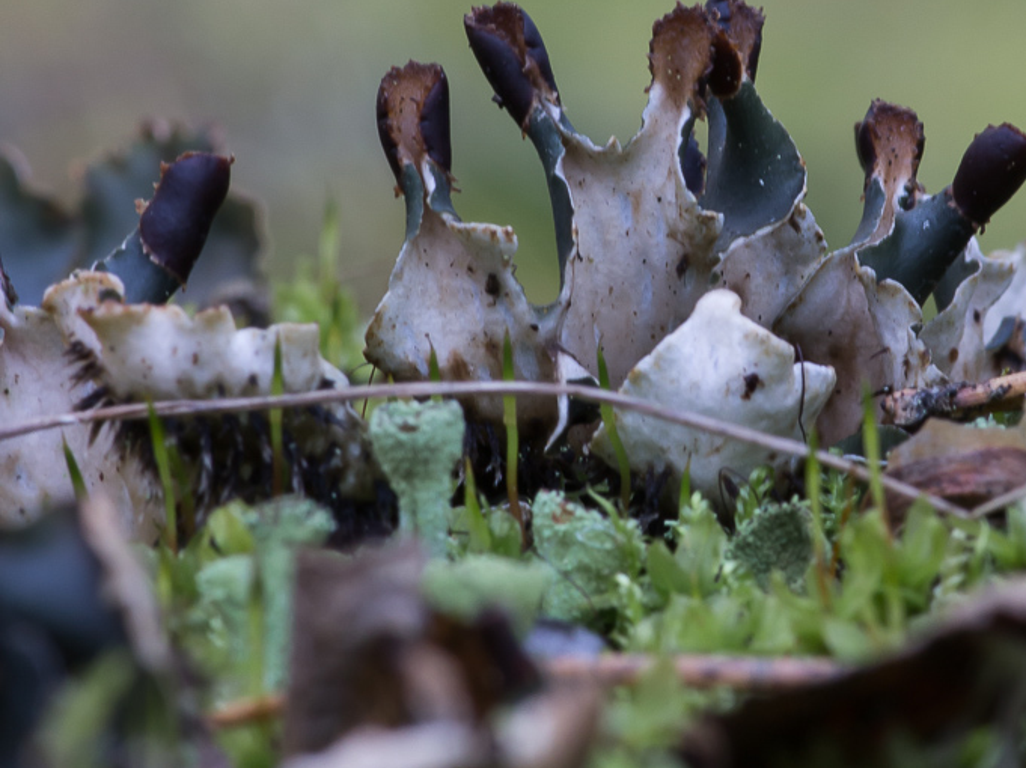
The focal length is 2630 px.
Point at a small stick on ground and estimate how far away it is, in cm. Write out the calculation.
Pixel: (604, 675)
Endpoints: (205, 719), (838, 661)
Size in the image = √((838 - 205)² + (719 - 661)²) = 636 px
True size ≈ 3.1 cm
Depth = focal length · true size / size in the image = 2630 · 3.1 / 636 = 12.8 cm
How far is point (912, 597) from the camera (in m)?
0.142
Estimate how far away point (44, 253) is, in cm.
20.2
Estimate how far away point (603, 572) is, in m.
0.154
